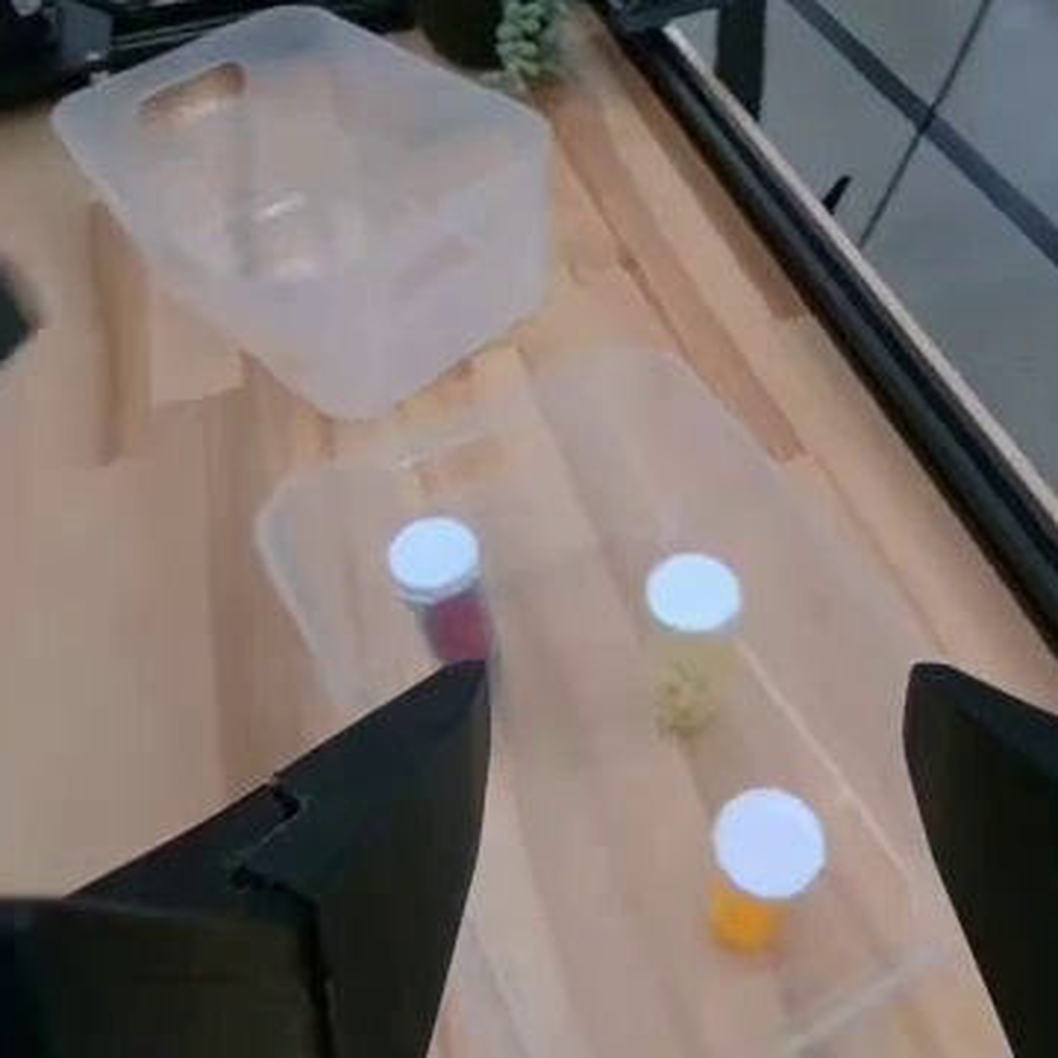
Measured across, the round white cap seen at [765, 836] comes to 26 mm.
